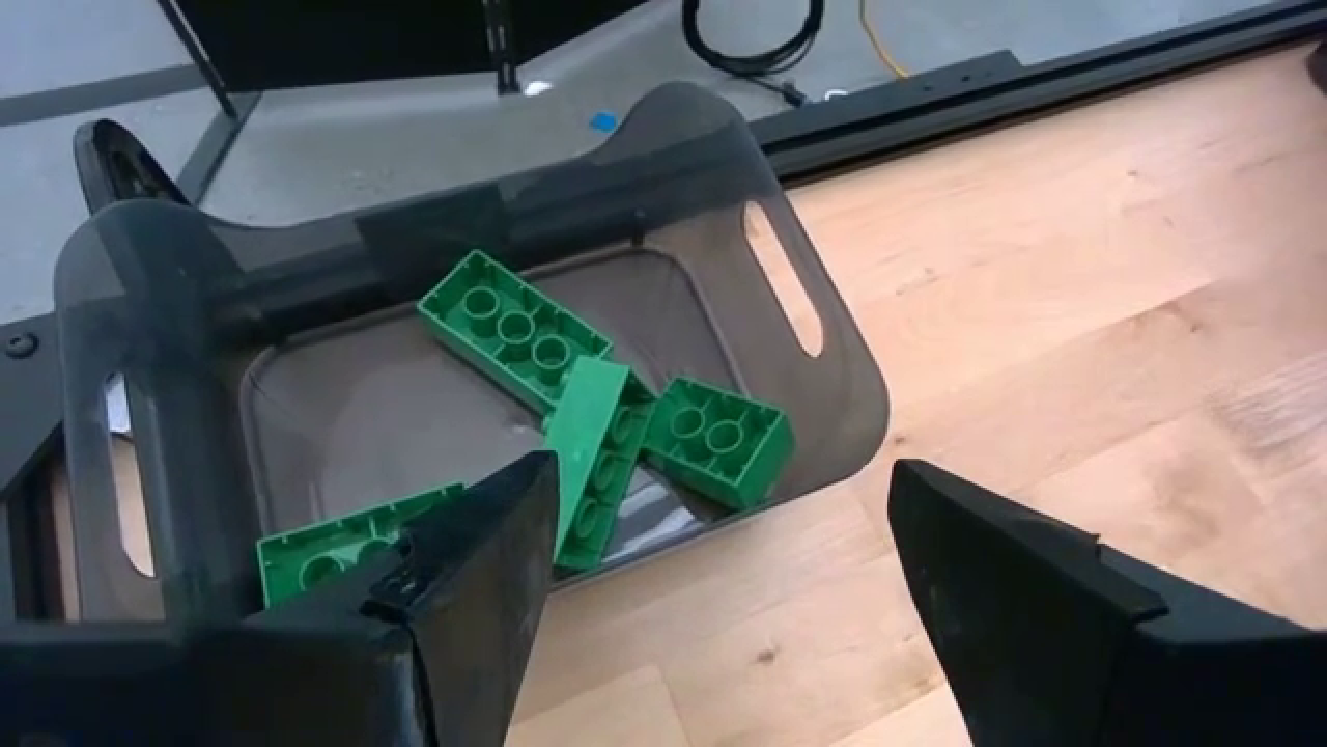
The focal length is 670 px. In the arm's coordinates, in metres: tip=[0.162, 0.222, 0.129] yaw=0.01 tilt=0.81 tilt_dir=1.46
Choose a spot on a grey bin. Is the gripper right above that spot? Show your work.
Grey bin: pixel (817, 374)
Spot straight below the gripper: (654, 610)
Gap right in the image ≈ 0.048 m
Gap up in the image ≈ 0.066 m
Image right, in the arm's axes = (cos(yaw), sin(yaw)) = (cos(0.01), sin(0.01)) = (1.000, 0.010)
Image up, in the arm's axes = (-sin(yaw), cos(yaw)) = (-0.010, 1.000)
Move = gap right * image right + gap up * image up = 0.048 * (1.000, 0.010) + 0.066 * (-0.010, 1.000) = (0.047, 0.066) m
Target = tip + move = (0.162, 0.222) + (0.047, 0.066) = (0.209, 0.288) m
Length of the move = sqrt(0.047^2 + 0.066^2) = 0.081 m
Lined up (within 0.02 m)? 0.081 >= 0.02, so no
